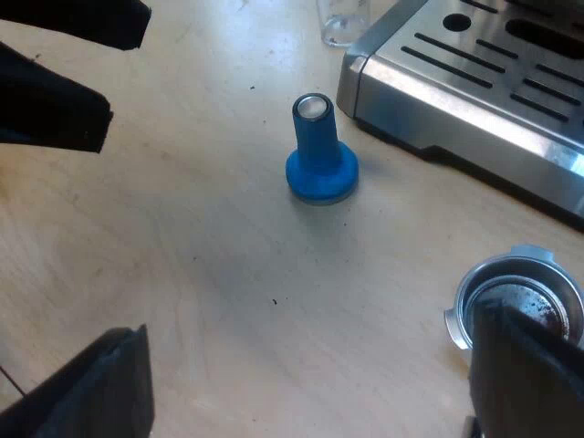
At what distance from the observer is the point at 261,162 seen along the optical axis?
413 mm

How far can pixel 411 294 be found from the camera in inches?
13.49

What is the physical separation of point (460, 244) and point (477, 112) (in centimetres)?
8.2

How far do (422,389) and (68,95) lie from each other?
0.232m

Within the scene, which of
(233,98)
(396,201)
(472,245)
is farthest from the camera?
(233,98)

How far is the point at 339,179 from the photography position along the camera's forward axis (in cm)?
37.5

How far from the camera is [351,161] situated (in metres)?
0.382

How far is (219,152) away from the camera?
42.4cm

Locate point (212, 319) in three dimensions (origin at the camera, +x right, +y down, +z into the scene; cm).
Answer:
(-5.5, 5.7, 35.0)

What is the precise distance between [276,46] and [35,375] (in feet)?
1.037

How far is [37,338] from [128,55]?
0.869 feet

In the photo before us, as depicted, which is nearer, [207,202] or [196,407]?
[196,407]

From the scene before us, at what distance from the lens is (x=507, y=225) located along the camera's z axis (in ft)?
1.181

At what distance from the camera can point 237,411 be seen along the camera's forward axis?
318 mm

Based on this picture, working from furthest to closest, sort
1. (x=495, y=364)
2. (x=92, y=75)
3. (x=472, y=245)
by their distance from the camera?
(x=92, y=75), (x=472, y=245), (x=495, y=364)

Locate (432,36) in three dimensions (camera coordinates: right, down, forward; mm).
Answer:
(89, -130, 378)

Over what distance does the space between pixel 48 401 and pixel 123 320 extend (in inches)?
11.45

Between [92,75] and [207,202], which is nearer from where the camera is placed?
[207,202]

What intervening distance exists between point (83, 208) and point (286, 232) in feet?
0.506

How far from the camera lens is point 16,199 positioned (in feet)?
1.391

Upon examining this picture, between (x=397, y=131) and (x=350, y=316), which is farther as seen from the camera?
(x=397, y=131)

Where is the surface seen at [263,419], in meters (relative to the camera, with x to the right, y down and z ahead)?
(-0.021, 0.107, 0.314)

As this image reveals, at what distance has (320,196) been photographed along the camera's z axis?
37.6 cm
